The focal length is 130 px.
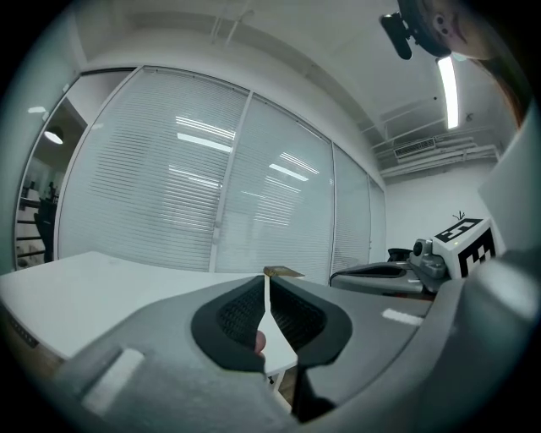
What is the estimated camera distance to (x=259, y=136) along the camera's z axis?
3.130 feet

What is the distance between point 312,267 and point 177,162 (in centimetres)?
131.8

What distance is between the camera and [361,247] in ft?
5.278

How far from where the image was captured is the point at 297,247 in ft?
3.355

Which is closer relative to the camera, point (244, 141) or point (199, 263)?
point (199, 263)

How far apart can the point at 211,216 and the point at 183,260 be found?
0.304 meters

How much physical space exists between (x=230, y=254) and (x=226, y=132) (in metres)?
0.860

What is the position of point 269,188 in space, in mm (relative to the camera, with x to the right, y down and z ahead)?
(-2, -195, 944)

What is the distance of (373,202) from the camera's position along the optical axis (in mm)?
2038

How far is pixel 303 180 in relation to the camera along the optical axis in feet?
3.716

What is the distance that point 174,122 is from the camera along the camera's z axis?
64.1 centimetres

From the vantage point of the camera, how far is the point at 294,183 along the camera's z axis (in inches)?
42.28

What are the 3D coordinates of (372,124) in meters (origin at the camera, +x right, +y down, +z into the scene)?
(2.256, -1.965, 2.002)

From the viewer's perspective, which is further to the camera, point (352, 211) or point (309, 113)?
point (352, 211)

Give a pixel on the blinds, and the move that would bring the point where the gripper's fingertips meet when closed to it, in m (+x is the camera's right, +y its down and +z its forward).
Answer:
[195,195], offset (-0.444, -0.162, 0.582)

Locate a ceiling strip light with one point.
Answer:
(448,79)

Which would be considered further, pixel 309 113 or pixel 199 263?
pixel 309 113

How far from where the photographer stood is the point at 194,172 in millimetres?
699

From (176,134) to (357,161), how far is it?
7.880 ft
